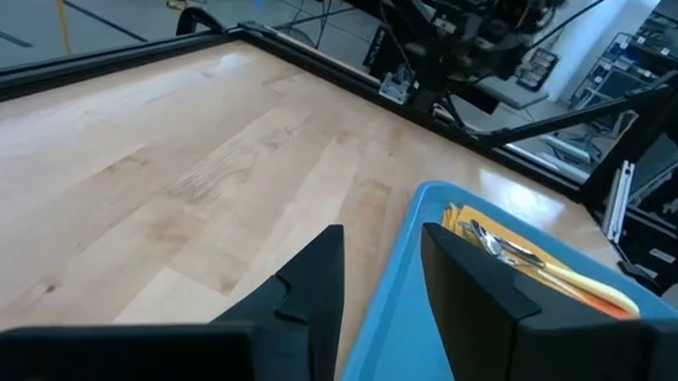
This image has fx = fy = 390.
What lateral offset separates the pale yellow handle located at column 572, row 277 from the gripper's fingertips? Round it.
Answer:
right by 25 centimeters
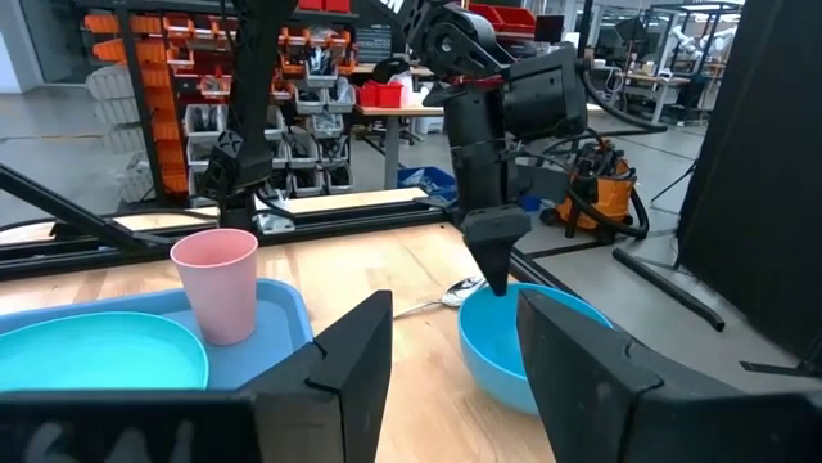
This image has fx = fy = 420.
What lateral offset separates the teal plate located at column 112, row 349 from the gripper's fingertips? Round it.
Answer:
left by 31 centimeters
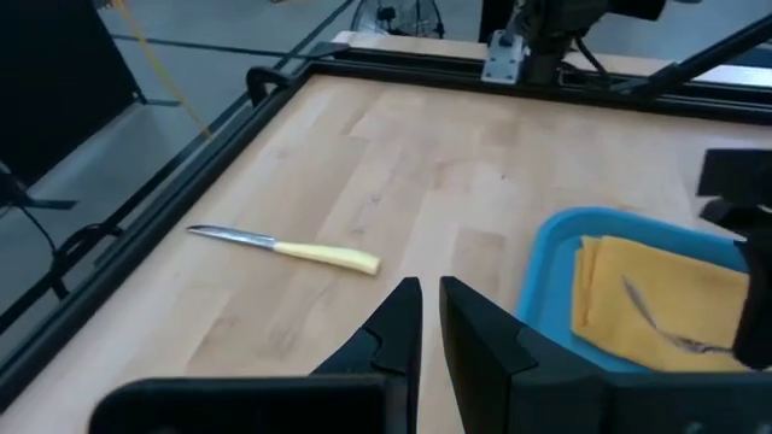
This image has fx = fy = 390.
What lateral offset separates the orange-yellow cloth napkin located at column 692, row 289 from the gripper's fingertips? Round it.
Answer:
right by 25 centimeters
